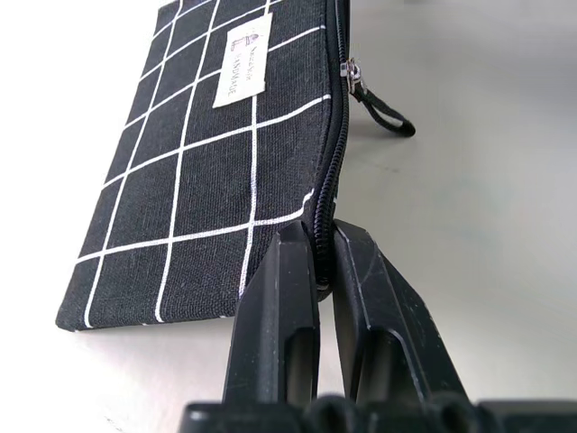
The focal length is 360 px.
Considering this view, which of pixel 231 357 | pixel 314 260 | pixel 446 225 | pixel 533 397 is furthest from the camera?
pixel 446 225

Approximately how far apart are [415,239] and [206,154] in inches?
4.16

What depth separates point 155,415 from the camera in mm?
138

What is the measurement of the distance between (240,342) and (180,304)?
0.240ft

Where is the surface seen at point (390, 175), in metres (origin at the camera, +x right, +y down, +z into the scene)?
(0.055, -0.022, 0.192)

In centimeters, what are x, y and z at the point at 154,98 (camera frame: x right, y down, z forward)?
(-7.8, -6.8, 20.5)

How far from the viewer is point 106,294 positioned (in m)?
0.152

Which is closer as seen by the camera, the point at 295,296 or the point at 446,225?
the point at 295,296

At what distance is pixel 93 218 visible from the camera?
0.590 feet

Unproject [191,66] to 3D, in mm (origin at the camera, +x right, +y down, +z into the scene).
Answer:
(-54, -83, 196)

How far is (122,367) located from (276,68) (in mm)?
141

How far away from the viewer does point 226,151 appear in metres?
0.145

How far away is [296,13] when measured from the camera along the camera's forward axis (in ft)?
0.515

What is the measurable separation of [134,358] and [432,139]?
0.190 m

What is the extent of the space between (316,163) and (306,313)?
0.063m

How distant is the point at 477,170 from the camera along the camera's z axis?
0.641 ft

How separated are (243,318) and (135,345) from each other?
10.9cm

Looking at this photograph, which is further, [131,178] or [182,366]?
[131,178]

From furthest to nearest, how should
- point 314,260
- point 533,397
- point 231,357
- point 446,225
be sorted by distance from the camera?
point 446,225 → point 533,397 → point 314,260 → point 231,357

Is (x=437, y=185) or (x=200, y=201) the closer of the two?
(x=200, y=201)

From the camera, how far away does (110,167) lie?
19.5 centimetres

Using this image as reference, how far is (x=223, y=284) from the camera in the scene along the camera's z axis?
0.393 feet

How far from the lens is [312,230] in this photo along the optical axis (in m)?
0.093
